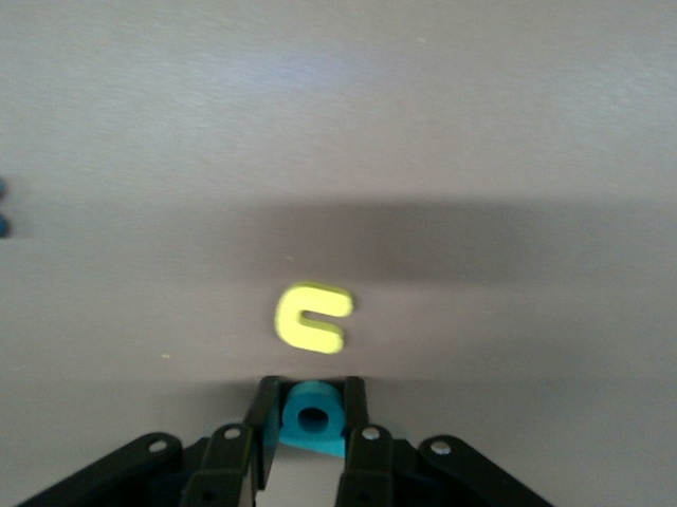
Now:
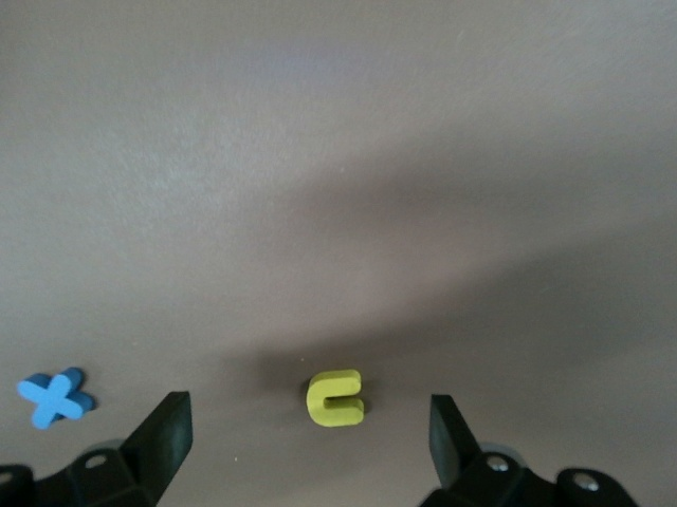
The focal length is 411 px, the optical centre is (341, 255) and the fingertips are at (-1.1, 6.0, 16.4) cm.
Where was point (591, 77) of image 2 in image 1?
out of view
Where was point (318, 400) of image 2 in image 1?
[292, 311]
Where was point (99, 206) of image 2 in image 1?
out of view
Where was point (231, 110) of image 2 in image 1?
out of view
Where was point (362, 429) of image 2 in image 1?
[330, 363]
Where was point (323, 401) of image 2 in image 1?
[298, 314]
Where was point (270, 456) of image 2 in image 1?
[210, 363]
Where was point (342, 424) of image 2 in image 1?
[312, 348]
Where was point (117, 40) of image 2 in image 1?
out of view
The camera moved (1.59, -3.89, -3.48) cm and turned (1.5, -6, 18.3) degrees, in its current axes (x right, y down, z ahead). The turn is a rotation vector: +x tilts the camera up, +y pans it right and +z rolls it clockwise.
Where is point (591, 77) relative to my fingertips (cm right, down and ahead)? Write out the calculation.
Same point in image 1: out of view, so can't triangulate
Depth by eye: about 15.9 cm
Right of the camera: about 9.8 cm
Down from the camera: about -7.0 cm
Offset = (right, down, depth) - fingertips = (9.8, -7.0, 15.9) - (-1.1, 6.0, 16.4) = (10.9, -13.0, -0.5) cm
Would closing now pinch that exact spot? no
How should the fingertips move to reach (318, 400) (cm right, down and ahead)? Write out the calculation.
Same point in image 1: (292, 311)
Lens distortion: small
Without the rotation = (292, 311) rotated by (-1.5, 6, -18.3) degrees = (356, 327)
Disparity in y = 327 - 400 = -73 px
Pixels from centre = 327 - 255 = 72 px
Depth = (focal length * move down - pixels from centre * move ahead) / disparity = (411 * (-3.89) - 72 * (-3.48)) / (-73) = (-1598.79 - (-250.56)) / (-73) = -1348.23 / (-73) = 18.5 cm
Right of the camera = (x - centre x) * depth / focal length = (318 - 341) * 18.5 / 411 = -1.0 cm
Down from the camera = (y - centre y) * depth / focal length = (400 - 255) * 18.5 / 411 = 6.5 cm
Offset = (right, down, depth) - fingertips = (-1.0, 6.5, 18.5) - (-1.1, 6.0, 16.4) = (0.1, 0.5, 2.1) cm
Would closing now pinch that exact spot? no
